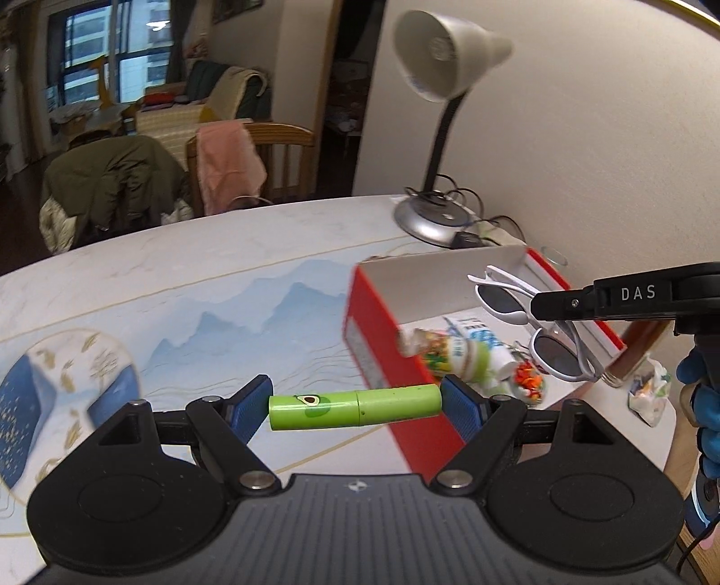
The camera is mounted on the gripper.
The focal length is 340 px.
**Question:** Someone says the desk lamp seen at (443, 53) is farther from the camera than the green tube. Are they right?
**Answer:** yes

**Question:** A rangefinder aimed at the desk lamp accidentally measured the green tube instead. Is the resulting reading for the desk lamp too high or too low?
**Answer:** too low

